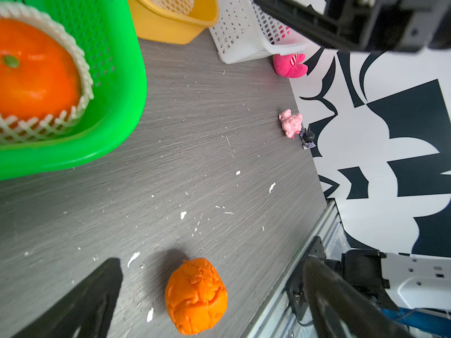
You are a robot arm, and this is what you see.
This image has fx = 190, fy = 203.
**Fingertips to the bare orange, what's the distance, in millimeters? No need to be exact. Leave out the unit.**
113

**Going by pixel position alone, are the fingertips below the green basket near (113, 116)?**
yes

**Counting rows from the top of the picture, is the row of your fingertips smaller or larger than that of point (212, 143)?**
larger

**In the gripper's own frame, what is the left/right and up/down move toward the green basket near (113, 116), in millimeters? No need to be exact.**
left by 64, up by 56

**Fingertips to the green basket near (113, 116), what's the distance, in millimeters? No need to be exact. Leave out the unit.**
107

